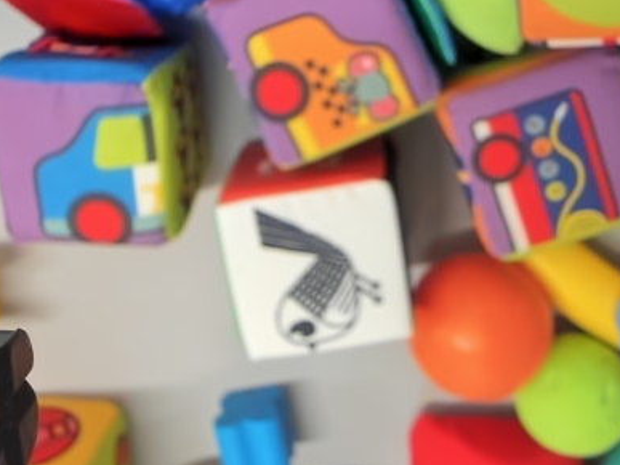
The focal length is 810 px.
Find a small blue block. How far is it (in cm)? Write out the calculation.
Pixel: (255, 435)
Edges: (220, 446), (294, 432)
Apparent size = √((294 − 220)² + (446 − 432)²) = 75 px
True size ≈ 4.0 cm
Depth = focal length × true size / apparent size = 810 × 4.0 / 75 = 43.2 cm
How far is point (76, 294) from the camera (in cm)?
44.3
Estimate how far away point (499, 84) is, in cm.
33.7
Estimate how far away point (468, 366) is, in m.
0.382
